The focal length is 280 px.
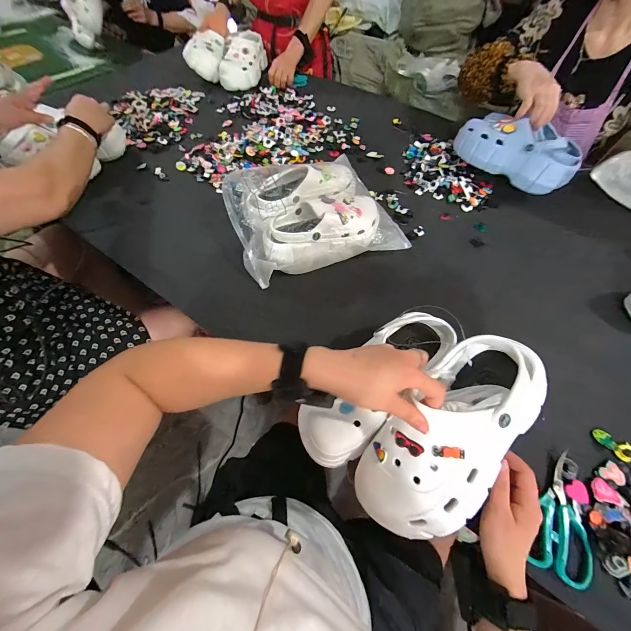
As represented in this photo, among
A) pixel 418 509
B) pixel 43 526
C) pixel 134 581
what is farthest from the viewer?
pixel 418 509

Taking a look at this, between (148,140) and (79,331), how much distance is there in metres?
0.563

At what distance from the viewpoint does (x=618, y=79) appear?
0.741 meters

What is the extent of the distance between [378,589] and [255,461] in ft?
0.942

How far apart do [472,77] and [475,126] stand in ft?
0.638

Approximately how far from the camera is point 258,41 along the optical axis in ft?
3.247

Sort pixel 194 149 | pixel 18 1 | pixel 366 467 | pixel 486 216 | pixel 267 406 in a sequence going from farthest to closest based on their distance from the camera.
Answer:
pixel 18 1 > pixel 267 406 > pixel 194 149 > pixel 486 216 > pixel 366 467

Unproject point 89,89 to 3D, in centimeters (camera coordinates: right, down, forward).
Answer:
(-105.4, -105.4, 130.7)

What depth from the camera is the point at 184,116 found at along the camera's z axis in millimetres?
878

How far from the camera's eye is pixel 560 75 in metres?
0.785

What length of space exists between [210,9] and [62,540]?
143.4 cm

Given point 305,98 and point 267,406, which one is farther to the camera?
point 267,406

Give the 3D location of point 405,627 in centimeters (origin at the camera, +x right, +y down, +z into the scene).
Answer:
(14.6, 50.7, 45.4)

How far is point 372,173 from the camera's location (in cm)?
75.4

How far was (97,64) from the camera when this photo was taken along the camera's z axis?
4.253 ft

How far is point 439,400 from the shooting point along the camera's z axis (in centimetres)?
29.1

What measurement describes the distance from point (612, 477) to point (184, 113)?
129.7 cm

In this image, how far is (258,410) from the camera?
4.112 feet

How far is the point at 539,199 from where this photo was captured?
726 mm

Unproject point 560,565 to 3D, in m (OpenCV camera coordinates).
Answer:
(0.297, 0.304, 0.340)

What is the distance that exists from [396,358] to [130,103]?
3.795 feet

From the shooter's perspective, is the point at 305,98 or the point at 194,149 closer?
the point at 194,149

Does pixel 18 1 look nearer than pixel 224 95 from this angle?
No
